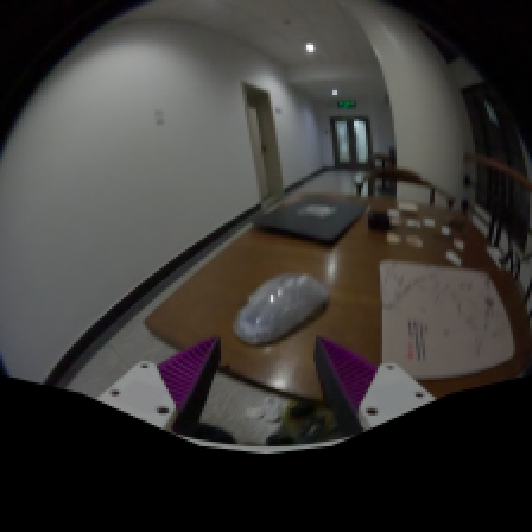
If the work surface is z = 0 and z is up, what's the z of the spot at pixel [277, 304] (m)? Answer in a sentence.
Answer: Its height is 0.028 meters.
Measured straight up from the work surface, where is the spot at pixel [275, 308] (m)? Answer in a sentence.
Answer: It's 0.026 meters up.
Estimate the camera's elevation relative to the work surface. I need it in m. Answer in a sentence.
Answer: It's 0.183 meters up.
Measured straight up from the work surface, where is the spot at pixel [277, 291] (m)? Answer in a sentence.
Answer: Its height is 0.033 meters.
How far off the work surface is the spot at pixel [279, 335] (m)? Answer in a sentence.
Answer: Its height is 0.000 meters.
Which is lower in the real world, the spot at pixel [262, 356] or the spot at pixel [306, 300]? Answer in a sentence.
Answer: It's the spot at pixel [262, 356].
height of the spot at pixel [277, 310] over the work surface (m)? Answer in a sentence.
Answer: Its height is 0.025 meters.
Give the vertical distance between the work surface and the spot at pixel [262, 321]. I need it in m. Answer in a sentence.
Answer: Its height is 0.020 meters.
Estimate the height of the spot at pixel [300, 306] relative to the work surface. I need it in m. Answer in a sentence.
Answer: Its height is 0.019 meters.
